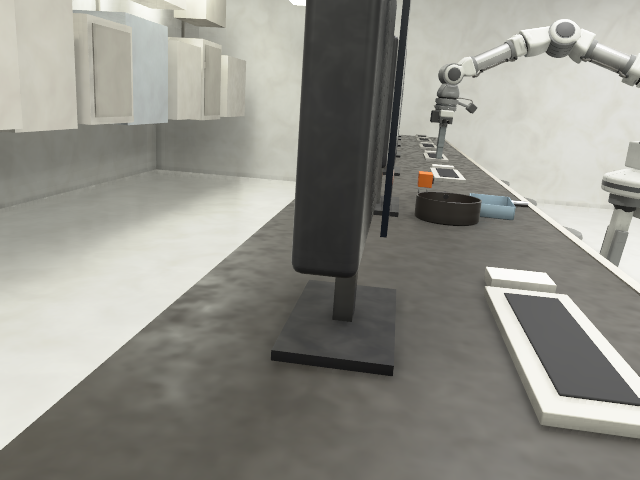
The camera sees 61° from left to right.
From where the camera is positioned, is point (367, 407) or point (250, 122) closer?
point (367, 407)

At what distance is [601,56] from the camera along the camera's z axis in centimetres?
156.5

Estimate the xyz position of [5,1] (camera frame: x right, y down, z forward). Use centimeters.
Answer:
(-165.6, -125.6, 284.6)

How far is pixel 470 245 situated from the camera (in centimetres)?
139.5

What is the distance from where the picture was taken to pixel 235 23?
7.667 metres

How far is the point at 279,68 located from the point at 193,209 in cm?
305.7

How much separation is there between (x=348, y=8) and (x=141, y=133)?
7.840 m

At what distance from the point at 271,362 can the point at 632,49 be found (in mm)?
7983

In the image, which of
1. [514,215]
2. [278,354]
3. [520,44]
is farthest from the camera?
[514,215]

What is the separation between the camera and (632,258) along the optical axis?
4882 millimetres

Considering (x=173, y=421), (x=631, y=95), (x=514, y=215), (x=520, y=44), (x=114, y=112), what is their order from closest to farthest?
(x=173, y=421) → (x=520, y=44) → (x=514, y=215) → (x=114, y=112) → (x=631, y=95)

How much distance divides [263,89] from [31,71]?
4.887m

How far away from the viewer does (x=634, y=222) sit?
21.837 feet

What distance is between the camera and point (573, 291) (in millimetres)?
1081

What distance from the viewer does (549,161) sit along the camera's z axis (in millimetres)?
7489

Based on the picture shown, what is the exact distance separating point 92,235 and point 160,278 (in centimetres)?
125.3

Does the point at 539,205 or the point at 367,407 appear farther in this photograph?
the point at 539,205

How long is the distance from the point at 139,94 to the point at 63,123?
1088mm

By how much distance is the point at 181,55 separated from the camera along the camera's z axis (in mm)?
5132

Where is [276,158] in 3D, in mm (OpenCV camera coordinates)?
(-647, -1213, 8040)

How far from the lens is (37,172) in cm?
559.3

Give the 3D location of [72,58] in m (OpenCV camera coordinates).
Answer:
(-1.625, -1.191, 3.547)

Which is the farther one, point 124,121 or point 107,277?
point 124,121
